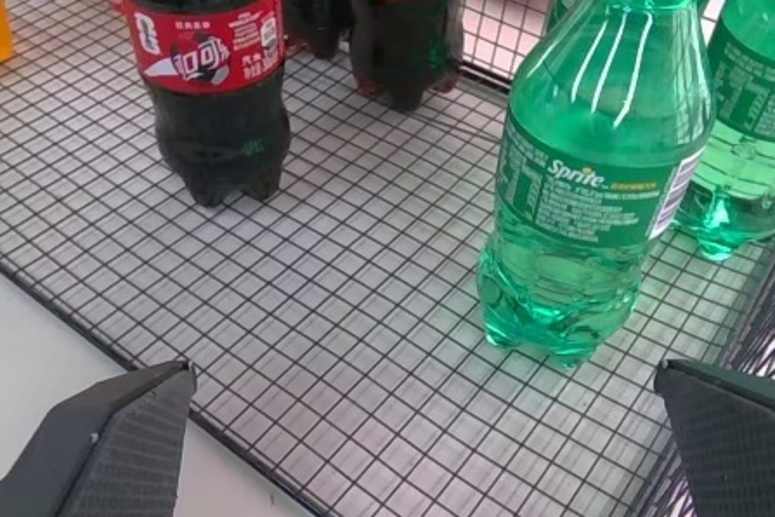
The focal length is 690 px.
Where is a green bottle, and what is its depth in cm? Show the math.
Pixel: (597, 157)
Endpoints: (507, 115), (703, 151)
Apparent size = √((703 − 507)² + (151 − 115)²) = 199 px
Physical size ≈ 6.2 cm
Depth = focal length × physical size / apparent size = 690 × 6.2 / 199 = 21.5 cm
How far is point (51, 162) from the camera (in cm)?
34.3
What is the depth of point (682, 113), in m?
0.199
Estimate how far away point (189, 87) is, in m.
0.274
